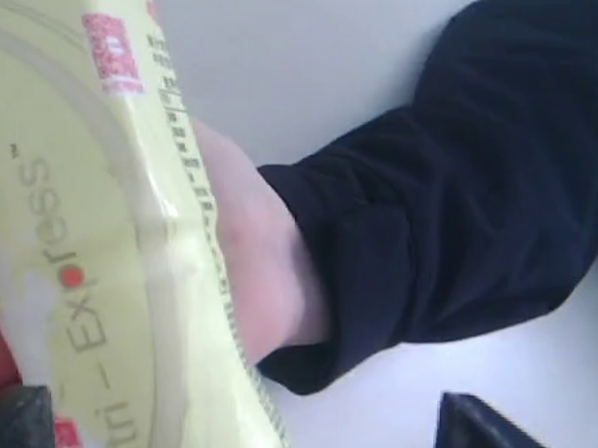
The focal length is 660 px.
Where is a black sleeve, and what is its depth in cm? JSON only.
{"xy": [455, 217], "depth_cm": 27.8}
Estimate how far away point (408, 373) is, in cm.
37.5
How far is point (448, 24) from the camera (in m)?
0.48
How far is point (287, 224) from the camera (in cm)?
23.6
